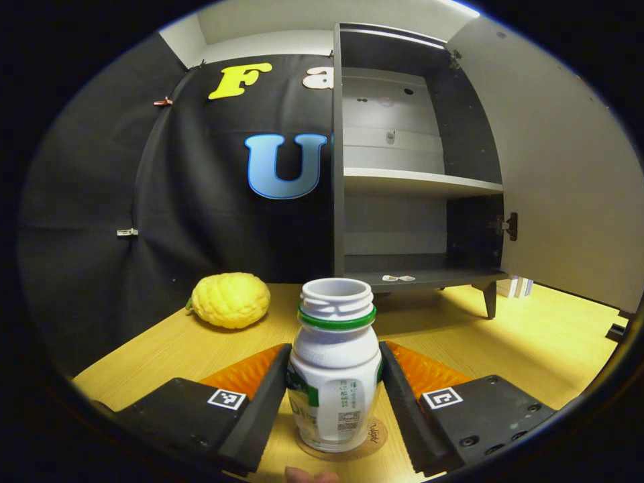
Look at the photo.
Is point (417, 307) nearer the camera than the pale wooden bench at (174, 349) is?
No.
If I'm looking through this camera, how far away is the dark grey cabinet at (376, 278), in inches?
14.1 inches.
Does the camera see the bumpy yellow lemon-like fruit at (231, 300) from a shorter distance than point (460, 162)?
Yes.
What is the depth value of point (391, 339), in inches?
13.6 inches.
Which has more distance from the camera: point (171, 354) or point (439, 300)?
Point (439, 300).
